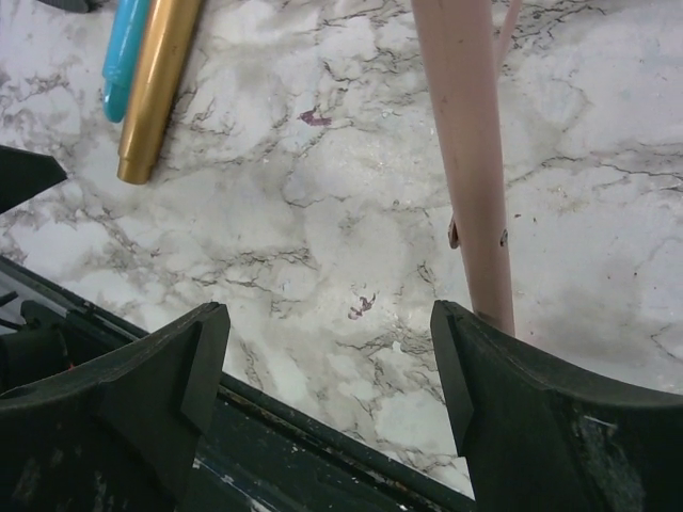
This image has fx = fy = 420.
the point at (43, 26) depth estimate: 47 cm
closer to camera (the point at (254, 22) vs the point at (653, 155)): the point at (653, 155)
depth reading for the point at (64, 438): 7 cm
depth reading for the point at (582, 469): 6 cm
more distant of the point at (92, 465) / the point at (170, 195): the point at (170, 195)
